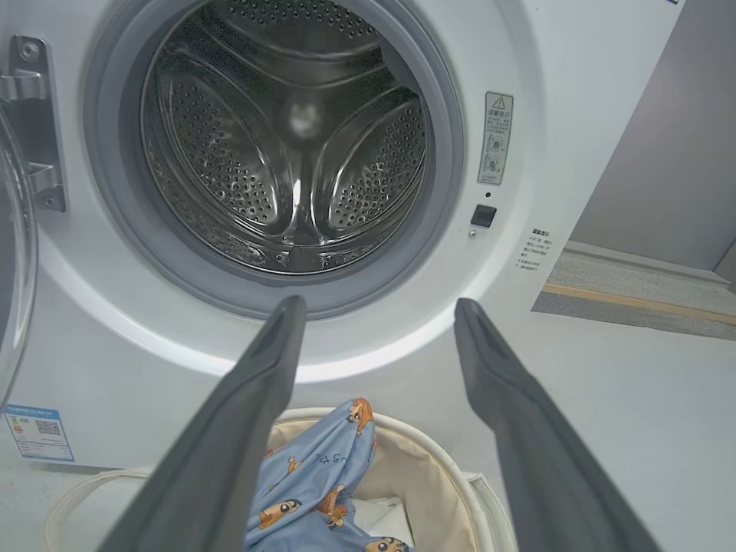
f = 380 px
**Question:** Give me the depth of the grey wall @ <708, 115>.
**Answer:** Its depth is about 119.4 cm.

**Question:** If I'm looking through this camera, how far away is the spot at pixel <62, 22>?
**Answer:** I'd say 26.2 cm.

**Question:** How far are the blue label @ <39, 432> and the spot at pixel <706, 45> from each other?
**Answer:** I get 187.2 cm.

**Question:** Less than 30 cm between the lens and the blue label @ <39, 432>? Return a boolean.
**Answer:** False

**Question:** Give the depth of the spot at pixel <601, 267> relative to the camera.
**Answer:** About 132.9 cm from the camera.

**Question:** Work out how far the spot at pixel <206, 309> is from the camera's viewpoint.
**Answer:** It's roughly 42.6 cm from the lens.

